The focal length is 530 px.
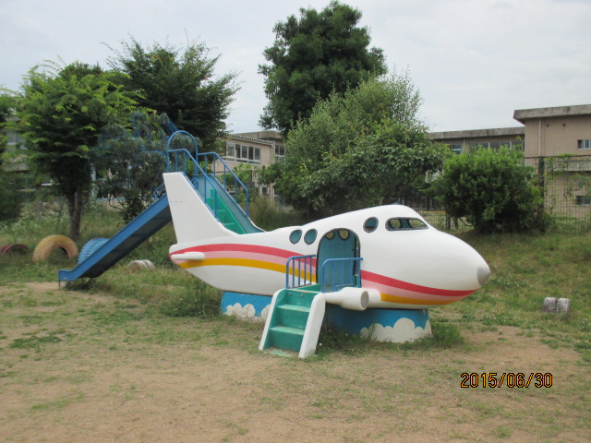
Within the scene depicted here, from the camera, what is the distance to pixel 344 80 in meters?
30.4

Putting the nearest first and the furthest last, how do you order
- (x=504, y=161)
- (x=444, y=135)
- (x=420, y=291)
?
(x=420, y=291), (x=504, y=161), (x=444, y=135)

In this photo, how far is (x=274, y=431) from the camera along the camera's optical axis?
16.2 feet

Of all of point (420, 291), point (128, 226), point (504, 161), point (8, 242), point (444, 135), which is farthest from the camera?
point (444, 135)

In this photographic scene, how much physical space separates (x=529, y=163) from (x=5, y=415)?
15940 mm

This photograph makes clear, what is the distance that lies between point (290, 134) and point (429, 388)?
1956cm

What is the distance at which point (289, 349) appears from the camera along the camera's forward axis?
7.84m

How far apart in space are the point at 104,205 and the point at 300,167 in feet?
37.8

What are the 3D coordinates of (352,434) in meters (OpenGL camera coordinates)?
(0.52, -1.96, -4.87)

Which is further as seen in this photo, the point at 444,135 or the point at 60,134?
the point at 444,135

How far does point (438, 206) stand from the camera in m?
18.3

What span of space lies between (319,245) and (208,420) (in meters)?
4.35

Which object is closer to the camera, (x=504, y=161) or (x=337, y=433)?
(x=337, y=433)

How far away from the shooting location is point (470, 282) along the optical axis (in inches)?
311

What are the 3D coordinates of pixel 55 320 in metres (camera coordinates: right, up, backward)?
(-4.58, -1.90, -10.12)

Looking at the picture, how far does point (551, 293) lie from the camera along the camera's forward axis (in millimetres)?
12578

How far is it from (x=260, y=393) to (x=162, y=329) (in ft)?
13.2

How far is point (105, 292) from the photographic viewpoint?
13.6m

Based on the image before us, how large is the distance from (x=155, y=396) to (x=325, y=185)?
12.5 m

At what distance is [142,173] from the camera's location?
19922mm

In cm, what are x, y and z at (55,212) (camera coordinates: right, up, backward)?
(-1148, 42, -2541)

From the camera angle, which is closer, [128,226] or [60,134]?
[128,226]

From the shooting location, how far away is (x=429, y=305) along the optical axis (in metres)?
8.24
